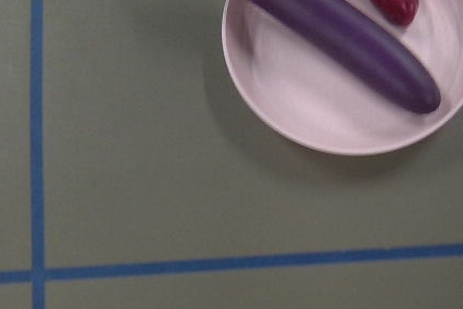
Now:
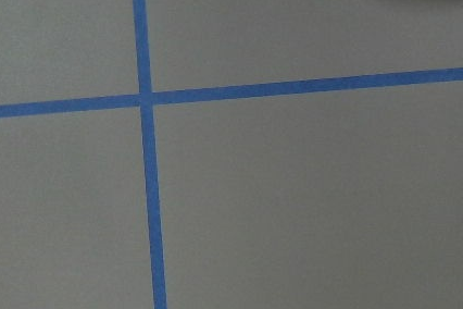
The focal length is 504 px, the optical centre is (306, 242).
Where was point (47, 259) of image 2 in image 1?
out of view
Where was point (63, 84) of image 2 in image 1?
out of view
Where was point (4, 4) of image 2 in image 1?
out of view
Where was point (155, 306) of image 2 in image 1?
out of view
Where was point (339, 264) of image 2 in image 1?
out of view
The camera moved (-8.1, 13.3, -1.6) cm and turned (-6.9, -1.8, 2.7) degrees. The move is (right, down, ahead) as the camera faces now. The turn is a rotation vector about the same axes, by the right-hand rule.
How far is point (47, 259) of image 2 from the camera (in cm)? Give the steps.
Same point in image 1: out of view, so can't triangulate
Estimated depth: about 40.3 cm
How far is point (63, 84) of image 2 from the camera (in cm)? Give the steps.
Same point in image 1: out of view, so can't triangulate
Estimated depth: about 40.4 cm
